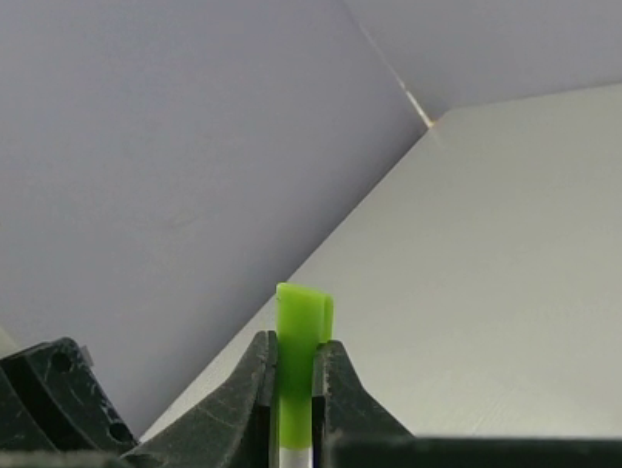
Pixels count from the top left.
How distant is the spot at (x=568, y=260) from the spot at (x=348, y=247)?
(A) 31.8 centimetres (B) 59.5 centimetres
(A)
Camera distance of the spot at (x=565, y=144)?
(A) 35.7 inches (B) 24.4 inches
(B)
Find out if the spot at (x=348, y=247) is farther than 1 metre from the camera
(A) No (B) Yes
(A)
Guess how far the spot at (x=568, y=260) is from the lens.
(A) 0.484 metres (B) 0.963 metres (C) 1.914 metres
(A)
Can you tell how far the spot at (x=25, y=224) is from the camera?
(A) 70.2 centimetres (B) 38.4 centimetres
(A)
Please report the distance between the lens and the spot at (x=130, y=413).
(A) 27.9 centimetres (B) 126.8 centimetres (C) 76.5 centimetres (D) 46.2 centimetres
(C)
